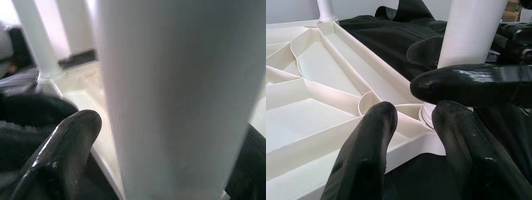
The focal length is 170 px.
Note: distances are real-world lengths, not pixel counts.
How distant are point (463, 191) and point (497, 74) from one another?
0.060 metres

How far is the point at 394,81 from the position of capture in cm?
20.4

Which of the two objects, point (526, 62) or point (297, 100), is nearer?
point (526, 62)

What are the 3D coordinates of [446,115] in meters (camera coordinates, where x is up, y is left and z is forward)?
(-0.006, -0.022, 0.080)

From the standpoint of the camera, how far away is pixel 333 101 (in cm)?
16.9

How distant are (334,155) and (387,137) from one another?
0.069 metres

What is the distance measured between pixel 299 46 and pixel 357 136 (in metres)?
0.273

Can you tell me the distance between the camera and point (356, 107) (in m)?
0.160

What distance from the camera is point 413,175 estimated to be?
0.133m

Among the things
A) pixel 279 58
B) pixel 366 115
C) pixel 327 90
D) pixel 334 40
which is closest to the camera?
pixel 366 115

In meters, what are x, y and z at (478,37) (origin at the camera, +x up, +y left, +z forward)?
(0.036, -0.042, 0.091)

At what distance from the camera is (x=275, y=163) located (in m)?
0.110

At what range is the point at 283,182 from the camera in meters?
0.114

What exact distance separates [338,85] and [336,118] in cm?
6.4

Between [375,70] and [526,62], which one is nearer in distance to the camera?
[526,62]

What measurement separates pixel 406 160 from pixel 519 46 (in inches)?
4.58

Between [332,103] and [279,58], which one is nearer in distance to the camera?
[332,103]

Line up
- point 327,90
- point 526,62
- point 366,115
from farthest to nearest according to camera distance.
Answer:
point 327,90 > point 526,62 > point 366,115

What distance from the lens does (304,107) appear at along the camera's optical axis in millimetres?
172

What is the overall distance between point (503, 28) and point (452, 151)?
113 mm

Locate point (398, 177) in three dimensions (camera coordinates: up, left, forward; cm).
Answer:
(-5.7, 0.2, 13.1)

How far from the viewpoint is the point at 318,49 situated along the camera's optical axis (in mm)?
298

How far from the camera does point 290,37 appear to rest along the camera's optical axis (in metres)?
0.300
